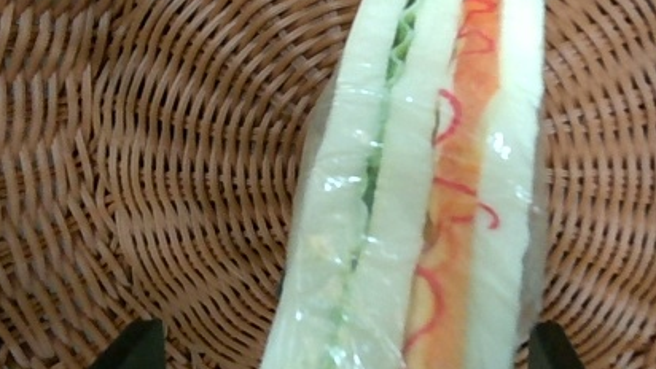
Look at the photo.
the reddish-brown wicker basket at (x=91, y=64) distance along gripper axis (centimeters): 7
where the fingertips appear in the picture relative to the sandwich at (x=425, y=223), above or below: below
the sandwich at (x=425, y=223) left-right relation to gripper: right
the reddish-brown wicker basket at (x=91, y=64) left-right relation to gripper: left
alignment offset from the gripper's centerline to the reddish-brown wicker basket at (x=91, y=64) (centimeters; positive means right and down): -10, -7
